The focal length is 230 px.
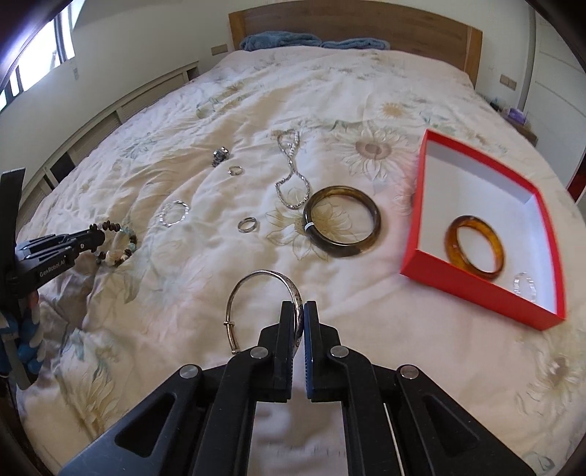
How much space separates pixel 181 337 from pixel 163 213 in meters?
0.17

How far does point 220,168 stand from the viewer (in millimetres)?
287

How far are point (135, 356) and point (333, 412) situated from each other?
0.16 meters

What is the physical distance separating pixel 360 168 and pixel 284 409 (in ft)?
0.85

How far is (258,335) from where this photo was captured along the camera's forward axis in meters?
0.16

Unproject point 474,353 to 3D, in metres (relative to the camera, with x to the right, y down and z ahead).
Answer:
(0.143, 0.084, 0.127)

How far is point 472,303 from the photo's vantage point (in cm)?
15.0

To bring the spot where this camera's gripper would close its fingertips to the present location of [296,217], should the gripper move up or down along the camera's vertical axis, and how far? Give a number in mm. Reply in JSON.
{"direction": "up", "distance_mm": 69}

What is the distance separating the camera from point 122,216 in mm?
244

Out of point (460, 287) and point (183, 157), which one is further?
point (183, 157)

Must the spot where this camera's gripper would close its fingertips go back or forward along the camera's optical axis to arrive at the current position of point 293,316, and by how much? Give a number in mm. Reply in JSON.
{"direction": "back", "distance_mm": 21}

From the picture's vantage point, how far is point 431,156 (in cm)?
25.4

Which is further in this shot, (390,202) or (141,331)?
(390,202)

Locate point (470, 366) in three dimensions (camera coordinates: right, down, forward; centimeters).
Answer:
(13.6, 9.2, 12.2)

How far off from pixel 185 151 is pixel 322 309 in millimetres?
310

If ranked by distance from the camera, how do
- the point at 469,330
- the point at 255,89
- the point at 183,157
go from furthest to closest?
the point at 255,89, the point at 183,157, the point at 469,330

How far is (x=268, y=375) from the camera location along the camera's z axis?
0.07 meters

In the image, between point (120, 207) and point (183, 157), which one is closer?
point (120, 207)

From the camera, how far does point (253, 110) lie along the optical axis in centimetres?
36.6

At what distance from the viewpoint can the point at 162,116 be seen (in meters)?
0.55

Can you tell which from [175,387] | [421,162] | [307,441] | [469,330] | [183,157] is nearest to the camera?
[175,387]

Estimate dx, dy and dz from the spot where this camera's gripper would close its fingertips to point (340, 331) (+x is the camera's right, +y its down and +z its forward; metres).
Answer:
(0.030, 0.024, 0.028)

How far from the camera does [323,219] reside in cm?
21.6

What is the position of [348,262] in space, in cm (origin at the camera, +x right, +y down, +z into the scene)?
(4.3, 1.1, 19.2)

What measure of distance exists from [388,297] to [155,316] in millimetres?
203

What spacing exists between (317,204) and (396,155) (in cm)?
14.5

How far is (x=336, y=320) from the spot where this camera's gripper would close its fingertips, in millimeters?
46
